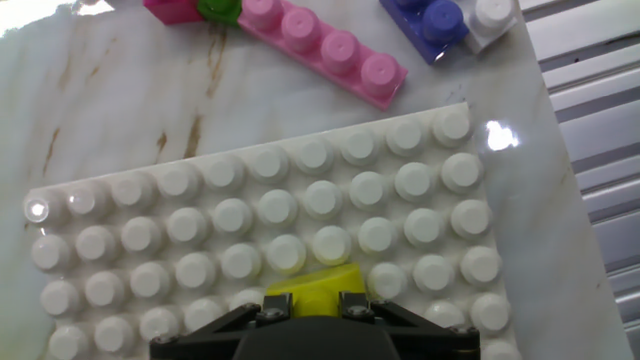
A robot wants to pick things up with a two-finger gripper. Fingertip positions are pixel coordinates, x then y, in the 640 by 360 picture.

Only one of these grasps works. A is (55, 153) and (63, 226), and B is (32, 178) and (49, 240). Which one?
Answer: B

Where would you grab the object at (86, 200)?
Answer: [[35, 167], [55, 248]]

